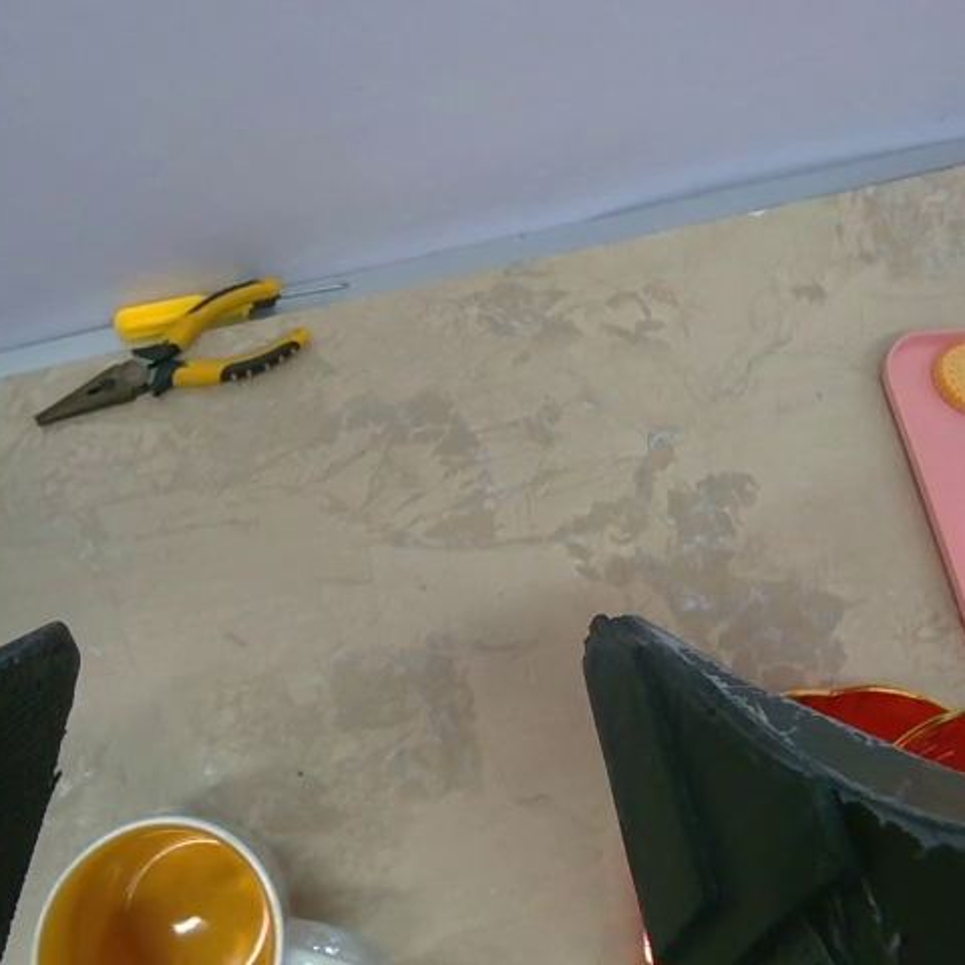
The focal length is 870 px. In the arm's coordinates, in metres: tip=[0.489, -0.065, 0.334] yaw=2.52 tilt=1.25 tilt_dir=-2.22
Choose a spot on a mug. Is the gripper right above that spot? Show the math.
Mug: pixel (167, 895)
Spot straight below the gripper: (328, 793)
Gap right in the picture ≈ -0.074 m
Gap up in the picture ≈ -0.047 m
Picture right, in the arm's axes = (cos(yaw), sin(yaw)) = (cos(2.52), sin(2.52)) = (-0.813, 0.582)
Picture up, in the arm's axes = (-sin(yaw), cos(yaw)) = (-0.582, -0.813)
Move = gap right × picture right + gap up × picture up = -0.074 × (-0.813, 0.582) + (-0.047) × (-0.582, -0.813) = (0.088, -0.005) m
Target = tip + move = (0.489, -0.065) + (0.088, -0.005) = (0.577, -0.070) m
Length of the move = √(0.088² + (-0.005)²) = 0.088 m
Lined up (within 0.02 m)? 0.088 ≥ 0.02, so no
